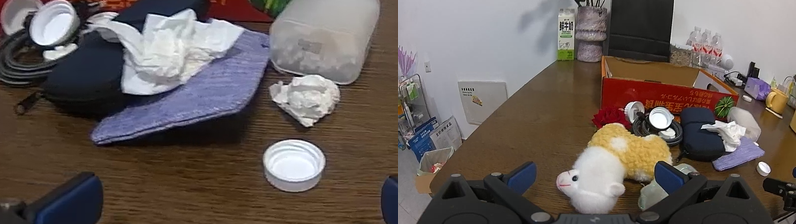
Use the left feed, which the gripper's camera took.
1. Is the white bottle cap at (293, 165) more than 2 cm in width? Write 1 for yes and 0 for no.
1
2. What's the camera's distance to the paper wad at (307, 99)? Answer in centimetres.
about 24.1 cm
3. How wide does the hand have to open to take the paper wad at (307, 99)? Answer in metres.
about 0.030 m
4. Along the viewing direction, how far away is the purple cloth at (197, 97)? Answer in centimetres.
about 21.6 cm
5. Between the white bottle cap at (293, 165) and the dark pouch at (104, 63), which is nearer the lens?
the white bottle cap
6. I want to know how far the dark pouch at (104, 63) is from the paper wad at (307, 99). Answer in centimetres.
about 12.0 cm
